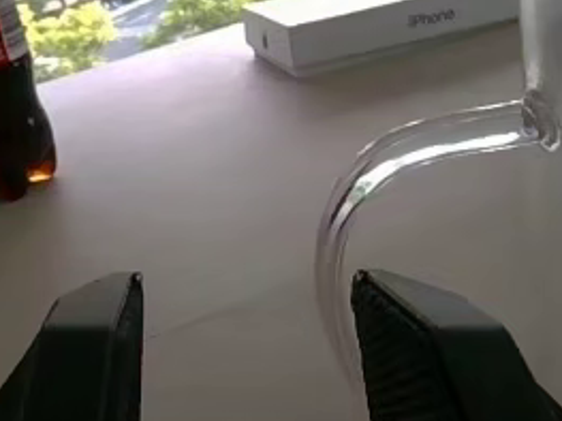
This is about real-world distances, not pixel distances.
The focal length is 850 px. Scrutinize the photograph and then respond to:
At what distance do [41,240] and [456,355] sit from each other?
29.7 cm

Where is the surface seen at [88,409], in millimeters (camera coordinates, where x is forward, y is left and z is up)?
(66, 15, -16)

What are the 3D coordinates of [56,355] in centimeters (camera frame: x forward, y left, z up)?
(7.3, 2.0, -1.3)

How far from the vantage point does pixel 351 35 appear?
19.02 inches

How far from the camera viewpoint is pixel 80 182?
0.404 meters

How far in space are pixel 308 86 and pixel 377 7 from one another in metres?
0.057

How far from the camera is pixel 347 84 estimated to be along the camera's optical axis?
469 mm

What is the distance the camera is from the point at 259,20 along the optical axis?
1.737ft

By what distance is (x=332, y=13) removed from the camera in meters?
0.486

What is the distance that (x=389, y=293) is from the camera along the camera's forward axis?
3.59 inches

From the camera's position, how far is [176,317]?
10.13 inches

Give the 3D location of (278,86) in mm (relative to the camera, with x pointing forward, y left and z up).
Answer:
(490, 1, 70)

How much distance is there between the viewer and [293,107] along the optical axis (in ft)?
1.481

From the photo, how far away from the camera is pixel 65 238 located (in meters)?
0.347

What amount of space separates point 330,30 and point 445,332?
417 mm

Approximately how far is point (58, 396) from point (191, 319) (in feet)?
0.613
